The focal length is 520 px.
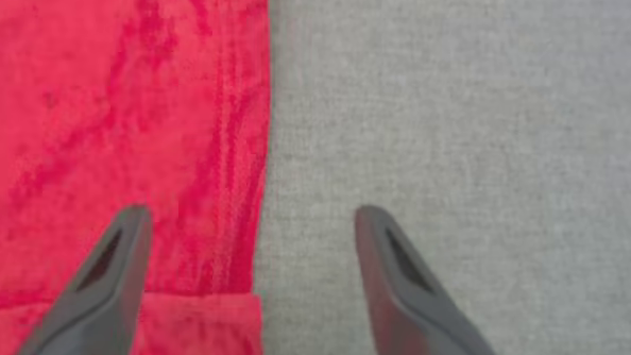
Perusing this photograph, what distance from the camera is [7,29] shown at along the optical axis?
0.173 metres

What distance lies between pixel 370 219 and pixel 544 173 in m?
0.120

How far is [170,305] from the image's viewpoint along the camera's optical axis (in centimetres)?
15.1

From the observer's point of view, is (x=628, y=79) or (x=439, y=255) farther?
(x=628, y=79)

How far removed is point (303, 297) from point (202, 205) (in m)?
0.044

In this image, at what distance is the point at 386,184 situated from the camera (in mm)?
185

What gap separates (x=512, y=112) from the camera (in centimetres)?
20.4

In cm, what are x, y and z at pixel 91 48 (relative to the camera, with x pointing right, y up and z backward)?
(-7.8, 4.6, -17.6)

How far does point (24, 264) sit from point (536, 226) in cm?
17.2

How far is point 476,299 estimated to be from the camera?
0.595 ft

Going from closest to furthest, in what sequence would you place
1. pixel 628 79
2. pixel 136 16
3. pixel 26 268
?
pixel 26 268 < pixel 136 16 < pixel 628 79

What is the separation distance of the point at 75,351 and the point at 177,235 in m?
0.093

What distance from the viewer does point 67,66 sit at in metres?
0.173

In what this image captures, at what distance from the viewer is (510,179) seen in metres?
0.196

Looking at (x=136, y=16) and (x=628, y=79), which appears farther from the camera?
(x=628, y=79)

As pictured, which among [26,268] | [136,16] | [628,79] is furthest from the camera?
[628,79]

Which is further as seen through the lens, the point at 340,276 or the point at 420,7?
the point at 420,7

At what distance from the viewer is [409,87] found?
198mm

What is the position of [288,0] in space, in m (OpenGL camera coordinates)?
(-0.010, 0.067, -0.199)

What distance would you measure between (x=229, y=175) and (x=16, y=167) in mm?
70

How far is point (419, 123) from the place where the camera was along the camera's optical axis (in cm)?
19.4

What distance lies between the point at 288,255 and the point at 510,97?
0.103 metres

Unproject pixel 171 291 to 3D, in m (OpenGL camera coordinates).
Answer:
(-0.044, -0.035, -0.157)
